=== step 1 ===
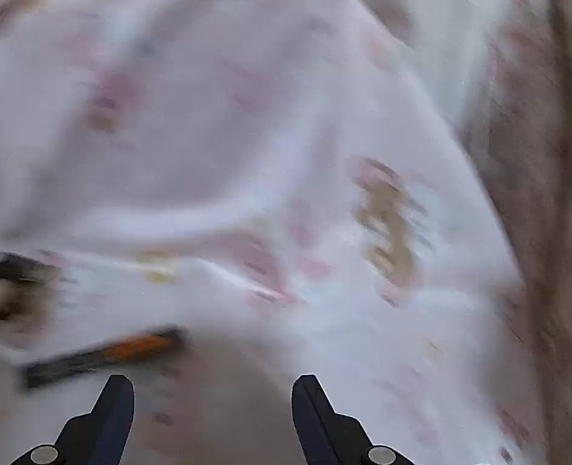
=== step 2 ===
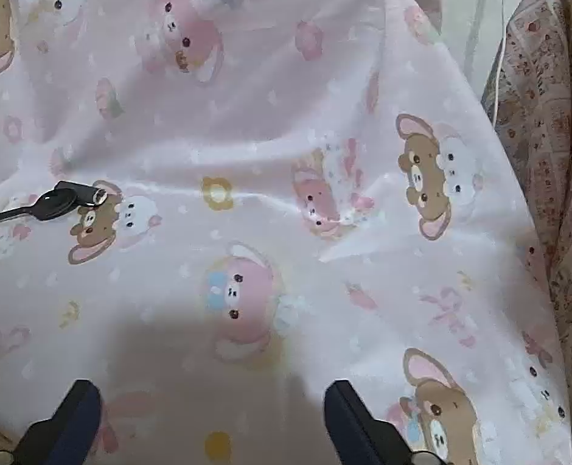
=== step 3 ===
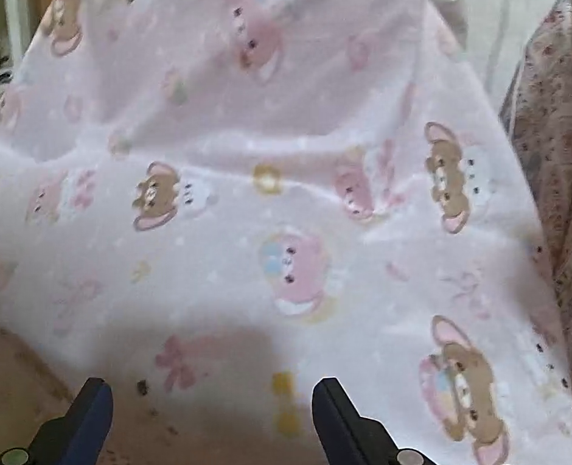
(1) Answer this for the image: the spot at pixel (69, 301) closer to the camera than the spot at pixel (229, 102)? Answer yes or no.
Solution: yes
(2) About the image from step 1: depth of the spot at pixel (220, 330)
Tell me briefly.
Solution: About 21.1 centimeters.
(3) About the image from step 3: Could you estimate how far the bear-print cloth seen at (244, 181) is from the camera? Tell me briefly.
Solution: 32.1 centimeters from the camera.
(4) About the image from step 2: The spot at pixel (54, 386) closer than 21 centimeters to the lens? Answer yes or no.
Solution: yes
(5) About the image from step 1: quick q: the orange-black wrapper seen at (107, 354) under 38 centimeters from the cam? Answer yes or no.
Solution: yes
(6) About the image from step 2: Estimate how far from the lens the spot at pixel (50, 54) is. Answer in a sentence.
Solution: I'd say 22.9 centimeters.
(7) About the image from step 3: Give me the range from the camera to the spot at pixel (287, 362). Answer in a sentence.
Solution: The camera is 18.0 centimeters from the spot at pixel (287, 362).
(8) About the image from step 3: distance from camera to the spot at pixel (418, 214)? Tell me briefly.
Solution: 30.6 centimeters.
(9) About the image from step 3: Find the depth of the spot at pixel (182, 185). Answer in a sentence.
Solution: Its depth is about 30.5 centimeters.
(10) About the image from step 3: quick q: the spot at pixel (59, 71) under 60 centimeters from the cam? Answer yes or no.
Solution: yes
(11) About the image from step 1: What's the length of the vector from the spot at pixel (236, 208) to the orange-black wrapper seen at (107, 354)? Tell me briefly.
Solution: Looks like 11.3 centimeters.
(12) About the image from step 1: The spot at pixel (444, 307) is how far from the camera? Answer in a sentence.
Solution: The depth is 24.6 centimeters.
